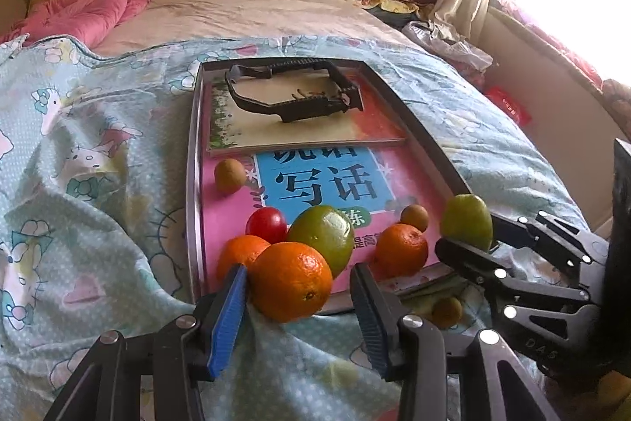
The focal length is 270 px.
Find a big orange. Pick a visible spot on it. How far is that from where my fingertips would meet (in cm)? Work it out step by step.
Where the fingertips would meet: pixel (301, 270), depth ≈ 13.1 cm
Big orange: pixel (291, 281), depth ≈ 11.5 cm
Forward = object depth - fingertip depth = 11.5 - 13.1 = -1.6 cm
Right of the fingertips ≈ -0.4 cm
Down from the fingertips ≈ 0.1 cm
Straight-line distance = sqrt(forward^2 + right^2 + down^2) = sqrt((-1.6)^2 + (-0.4)^2 + 0.1^2) = 1.7 cm
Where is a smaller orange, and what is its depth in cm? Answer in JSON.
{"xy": [240, 254], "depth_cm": 13.5}
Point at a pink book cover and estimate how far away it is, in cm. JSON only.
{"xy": [326, 183], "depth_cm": 22.8}
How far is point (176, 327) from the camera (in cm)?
7.3
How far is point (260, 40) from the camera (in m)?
0.39
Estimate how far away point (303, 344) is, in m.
0.12
